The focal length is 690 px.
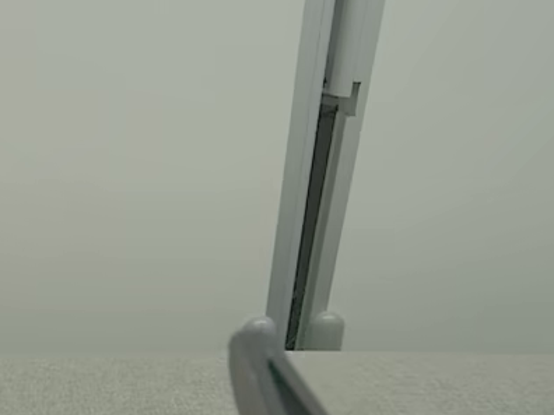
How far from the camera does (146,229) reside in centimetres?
72.9

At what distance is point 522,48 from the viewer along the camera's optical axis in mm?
803

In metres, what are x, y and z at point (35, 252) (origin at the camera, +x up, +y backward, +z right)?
(-0.043, -0.699, -0.252)

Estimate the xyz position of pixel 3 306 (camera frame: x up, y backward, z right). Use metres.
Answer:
(-0.103, -0.702, -0.294)

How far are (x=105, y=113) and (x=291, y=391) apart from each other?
63.4 cm

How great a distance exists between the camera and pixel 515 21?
79.5cm

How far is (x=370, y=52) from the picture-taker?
766 millimetres

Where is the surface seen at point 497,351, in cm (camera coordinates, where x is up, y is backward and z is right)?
(-18.2, -89.8, 27.2)

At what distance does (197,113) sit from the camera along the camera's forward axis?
2.359 ft

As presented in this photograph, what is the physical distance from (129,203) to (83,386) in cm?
35.3

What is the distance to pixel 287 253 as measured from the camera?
0.792 metres

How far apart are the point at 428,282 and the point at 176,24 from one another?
1.352 feet

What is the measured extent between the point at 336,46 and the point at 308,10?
0.179 feet

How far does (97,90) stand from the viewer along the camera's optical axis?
0.683 m

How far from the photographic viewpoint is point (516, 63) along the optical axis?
80.7cm

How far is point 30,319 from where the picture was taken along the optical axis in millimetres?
713

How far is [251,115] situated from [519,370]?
1.236ft
